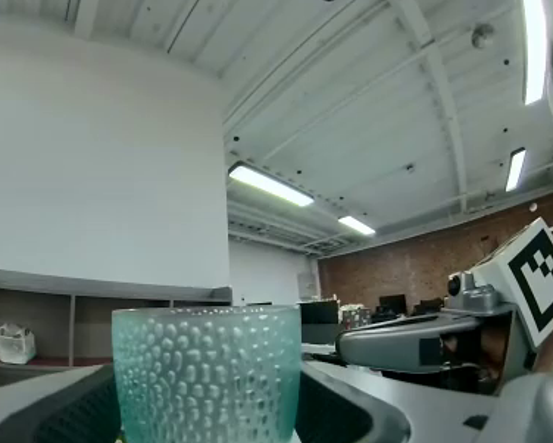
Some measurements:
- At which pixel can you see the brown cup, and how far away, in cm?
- I can't answer that: there isn't a brown cup in the photo.
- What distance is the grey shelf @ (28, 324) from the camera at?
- The grey shelf @ (28, 324) sits about 33.5 cm away.
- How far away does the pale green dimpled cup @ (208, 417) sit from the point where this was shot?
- Approximately 6.7 cm.
